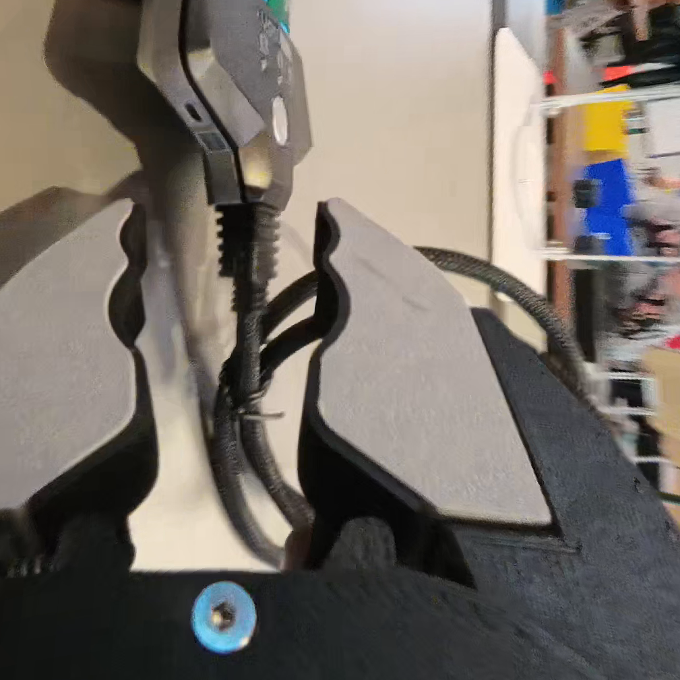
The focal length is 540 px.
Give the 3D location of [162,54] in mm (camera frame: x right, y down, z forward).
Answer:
(-37, -61, 101)

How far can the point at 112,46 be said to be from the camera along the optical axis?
132mm

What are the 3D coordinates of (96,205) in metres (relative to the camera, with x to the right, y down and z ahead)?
(-0.067, -0.037, 0.135)

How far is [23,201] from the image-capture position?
0.117 meters

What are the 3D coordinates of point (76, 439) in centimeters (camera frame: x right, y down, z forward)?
(-3.5, 1.2, 6.9)

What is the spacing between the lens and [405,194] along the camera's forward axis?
30.9cm

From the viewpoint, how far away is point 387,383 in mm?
84

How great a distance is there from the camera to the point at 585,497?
7.5 cm

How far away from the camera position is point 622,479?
7.8cm

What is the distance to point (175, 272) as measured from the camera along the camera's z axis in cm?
16.5

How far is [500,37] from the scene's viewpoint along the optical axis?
43.4cm

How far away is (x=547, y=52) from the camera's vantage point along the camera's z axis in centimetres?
387.4
